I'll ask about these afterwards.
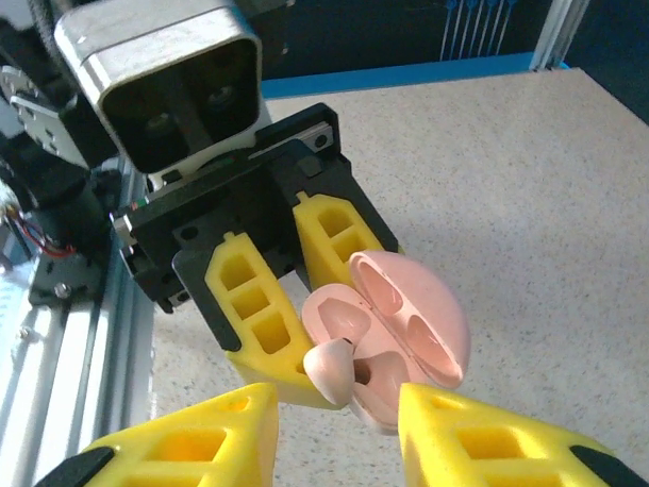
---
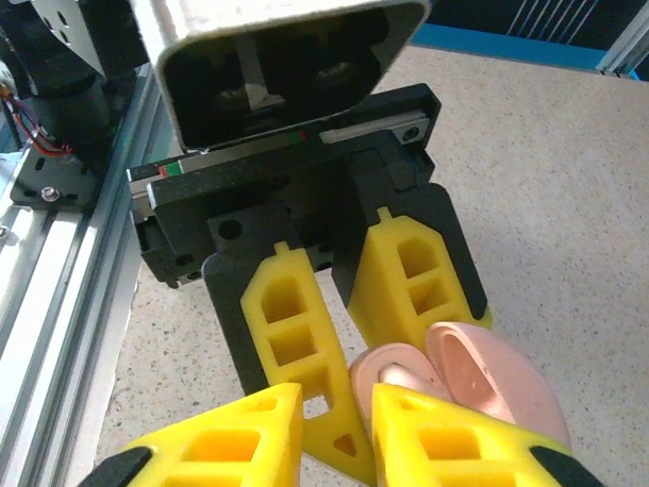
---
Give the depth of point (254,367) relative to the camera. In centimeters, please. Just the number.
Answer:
9.7
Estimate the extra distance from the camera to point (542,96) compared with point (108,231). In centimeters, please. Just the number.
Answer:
21.0
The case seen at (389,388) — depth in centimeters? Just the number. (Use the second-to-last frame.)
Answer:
11.9
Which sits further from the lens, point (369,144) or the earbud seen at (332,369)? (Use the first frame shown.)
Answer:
point (369,144)
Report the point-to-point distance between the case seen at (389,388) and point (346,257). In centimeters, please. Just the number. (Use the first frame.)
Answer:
4.6
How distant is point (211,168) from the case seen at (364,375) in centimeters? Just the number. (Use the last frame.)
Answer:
6.5
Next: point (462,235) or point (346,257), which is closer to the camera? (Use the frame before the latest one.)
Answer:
point (346,257)
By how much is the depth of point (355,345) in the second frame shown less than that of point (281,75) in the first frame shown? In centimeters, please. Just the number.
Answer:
36.7
